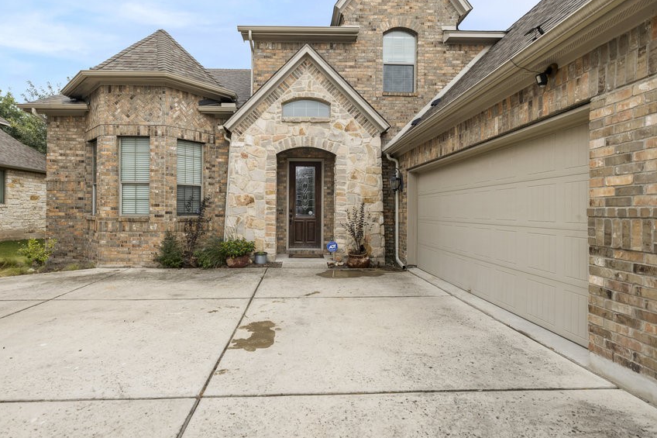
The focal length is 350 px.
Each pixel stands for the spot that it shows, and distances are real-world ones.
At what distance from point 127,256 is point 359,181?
6.08m

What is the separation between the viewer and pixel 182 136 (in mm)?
8696

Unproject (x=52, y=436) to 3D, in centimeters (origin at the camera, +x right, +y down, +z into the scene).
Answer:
(-175, 137, 213)

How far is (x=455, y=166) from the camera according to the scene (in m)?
6.44

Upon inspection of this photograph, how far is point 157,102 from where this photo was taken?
833cm

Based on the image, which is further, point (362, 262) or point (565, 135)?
point (362, 262)

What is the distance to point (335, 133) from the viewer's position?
8680 millimetres

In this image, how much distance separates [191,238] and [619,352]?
8233 mm

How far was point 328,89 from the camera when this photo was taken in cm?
864

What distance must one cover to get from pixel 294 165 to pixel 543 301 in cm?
746

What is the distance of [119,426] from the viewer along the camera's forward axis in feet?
7.32

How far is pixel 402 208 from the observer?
8894 mm

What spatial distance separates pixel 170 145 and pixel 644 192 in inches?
343

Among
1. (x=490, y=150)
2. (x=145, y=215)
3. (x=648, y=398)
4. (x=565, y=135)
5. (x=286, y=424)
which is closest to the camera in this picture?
(x=286, y=424)

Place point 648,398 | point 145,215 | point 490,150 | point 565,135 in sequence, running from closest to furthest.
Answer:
point 648,398
point 565,135
point 490,150
point 145,215

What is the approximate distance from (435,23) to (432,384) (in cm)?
1040

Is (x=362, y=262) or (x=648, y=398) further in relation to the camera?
(x=362, y=262)

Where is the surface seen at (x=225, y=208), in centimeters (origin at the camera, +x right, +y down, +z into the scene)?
(-271, -30, 893)

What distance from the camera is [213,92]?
9.08 metres

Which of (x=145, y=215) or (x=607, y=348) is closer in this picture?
(x=607, y=348)

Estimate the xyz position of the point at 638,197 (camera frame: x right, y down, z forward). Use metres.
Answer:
(2.35, -0.17, 2.84)

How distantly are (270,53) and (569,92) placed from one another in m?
8.50

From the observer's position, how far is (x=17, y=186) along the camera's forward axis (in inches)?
541
